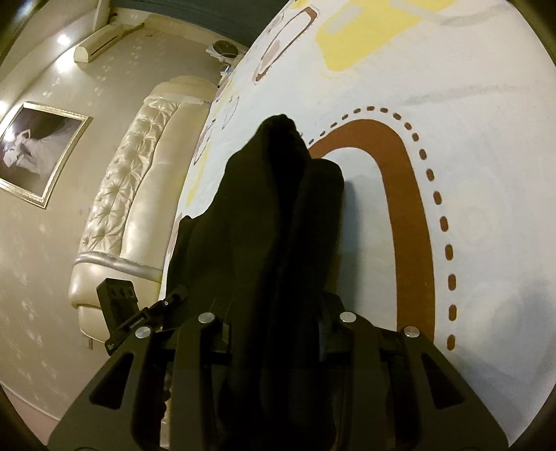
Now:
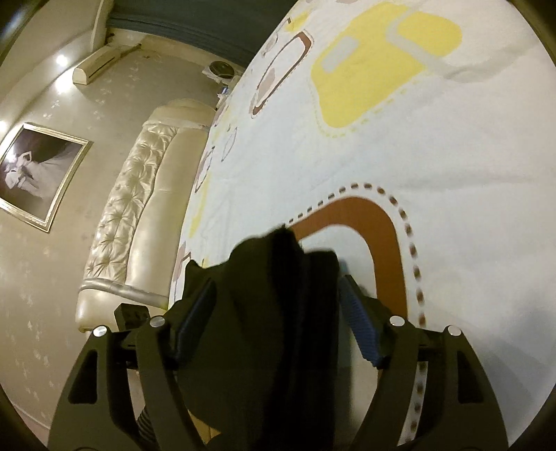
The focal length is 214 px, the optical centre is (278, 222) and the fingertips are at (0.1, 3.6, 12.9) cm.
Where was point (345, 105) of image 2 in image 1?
[348, 53]
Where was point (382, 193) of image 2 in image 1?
[385, 112]
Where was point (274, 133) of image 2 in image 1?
[276, 91]
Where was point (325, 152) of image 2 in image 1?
[327, 92]
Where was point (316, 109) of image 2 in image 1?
[320, 62]
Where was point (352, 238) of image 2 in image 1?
[357, 156]
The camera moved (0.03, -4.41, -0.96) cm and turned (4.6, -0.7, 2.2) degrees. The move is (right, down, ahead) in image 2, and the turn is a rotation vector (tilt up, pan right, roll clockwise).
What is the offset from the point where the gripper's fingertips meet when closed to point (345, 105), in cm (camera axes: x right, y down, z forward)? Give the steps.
Same point in image 1: (348, 53)
Lens distortion: too large to triangulate
Depth ≈ 17.4 cm
Right of the camera ≈ 6.4 cm
Down from the camera ≈ -11.2 cm
Offset = (right, down, depth) - fingertips = (6.4, -11.2, 17.4) - (0.1, 3.6, 12.9) = (6.3, -14.8, 4.5) cm
Would closing now pinch that exact spot? no
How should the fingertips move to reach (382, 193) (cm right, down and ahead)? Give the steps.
Same point in image 1: (385, 112)
Lens distortion: too large to triangulate
Depth ≈ 12.1 cm
Right of the camera ≈ 6.5 cm
Down from the camera ≈ -1.8 cm
Offset = (right, down, depth) - fingertips = (6.5, -1.8, 12.1) - (0.1, 3.6, 12.9) = (6.4, -5.4, -0.8) cm
Would closing now pinch that exact spot? no
